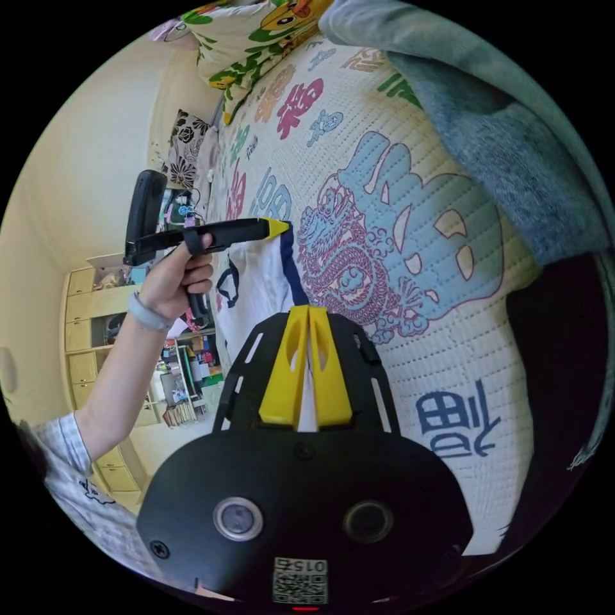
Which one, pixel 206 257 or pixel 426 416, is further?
pixel 206 257

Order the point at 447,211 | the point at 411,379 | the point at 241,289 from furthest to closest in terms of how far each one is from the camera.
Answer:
1. the point at 241,289
2. the point at 411,379
3. the point at 447,211

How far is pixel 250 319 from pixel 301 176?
0.260 meters

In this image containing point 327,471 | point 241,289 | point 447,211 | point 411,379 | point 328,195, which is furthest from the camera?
point 241,289

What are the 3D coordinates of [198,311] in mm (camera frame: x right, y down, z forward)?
(-149, -3, 218)

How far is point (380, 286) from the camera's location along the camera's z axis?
12.6 centimetres

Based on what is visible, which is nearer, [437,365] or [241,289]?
[437,365]

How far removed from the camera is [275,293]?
249mm

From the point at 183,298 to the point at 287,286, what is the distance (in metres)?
0.139

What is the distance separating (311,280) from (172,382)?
294.0cm

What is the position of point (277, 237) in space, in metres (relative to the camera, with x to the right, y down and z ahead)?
(-0.041, -0.096, 0.219)

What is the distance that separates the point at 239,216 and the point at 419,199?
37.3 cm

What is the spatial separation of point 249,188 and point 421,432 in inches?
17.42

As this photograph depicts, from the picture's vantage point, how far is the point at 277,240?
222 millimetres

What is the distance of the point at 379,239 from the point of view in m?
0.120

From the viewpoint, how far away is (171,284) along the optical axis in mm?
171

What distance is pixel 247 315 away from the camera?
0.355 m

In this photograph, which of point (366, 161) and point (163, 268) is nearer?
point (366, 161)

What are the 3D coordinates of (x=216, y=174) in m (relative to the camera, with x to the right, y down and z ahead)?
(-0.449, -0.671, 0.658)

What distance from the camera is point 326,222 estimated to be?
15.8cm

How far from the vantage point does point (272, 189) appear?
0.228 m

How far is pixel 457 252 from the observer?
0.081 meters

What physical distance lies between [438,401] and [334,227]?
16.3 centimetres
